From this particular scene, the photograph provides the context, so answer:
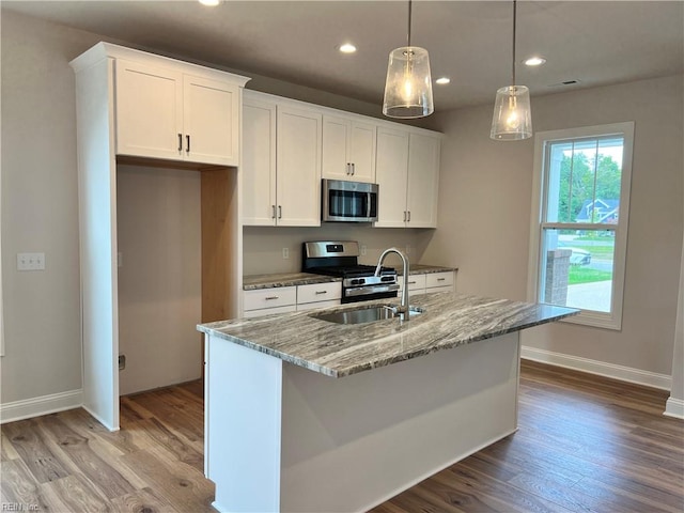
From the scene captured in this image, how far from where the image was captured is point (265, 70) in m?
4.21

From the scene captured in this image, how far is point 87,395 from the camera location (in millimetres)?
3492

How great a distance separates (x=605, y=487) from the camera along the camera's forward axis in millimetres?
2615

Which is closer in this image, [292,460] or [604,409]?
[292,460]

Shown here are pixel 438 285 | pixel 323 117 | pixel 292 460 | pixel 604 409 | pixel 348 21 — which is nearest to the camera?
pixel 292 460

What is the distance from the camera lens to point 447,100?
5.16 metres

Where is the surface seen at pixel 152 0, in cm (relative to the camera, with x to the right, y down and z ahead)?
(-110, -149, 284)

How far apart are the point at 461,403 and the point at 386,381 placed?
705mm

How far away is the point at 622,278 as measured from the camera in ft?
14.5

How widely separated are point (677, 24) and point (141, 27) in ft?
11.2

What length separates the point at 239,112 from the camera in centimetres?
364

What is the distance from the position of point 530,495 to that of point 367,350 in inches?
52.3

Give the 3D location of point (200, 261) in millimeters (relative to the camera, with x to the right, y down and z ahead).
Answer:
(-1194, 41, 4129)

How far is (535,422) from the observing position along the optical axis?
11.3 feet

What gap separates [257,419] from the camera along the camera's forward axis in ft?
6.87

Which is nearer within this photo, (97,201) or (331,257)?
(97,201)

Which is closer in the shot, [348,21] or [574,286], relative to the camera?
[348,21]

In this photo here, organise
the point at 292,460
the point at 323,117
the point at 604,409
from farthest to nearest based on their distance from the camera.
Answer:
the point at 323,117, the point at 604,409, the point at 292,460

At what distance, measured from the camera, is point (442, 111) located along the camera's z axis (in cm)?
568

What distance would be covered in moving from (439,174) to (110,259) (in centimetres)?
383

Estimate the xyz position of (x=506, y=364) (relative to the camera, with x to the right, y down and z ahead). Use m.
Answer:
(1.08, 0.71, 3.22)

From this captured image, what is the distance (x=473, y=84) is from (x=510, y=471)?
3.30 m

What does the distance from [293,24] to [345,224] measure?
2344mm
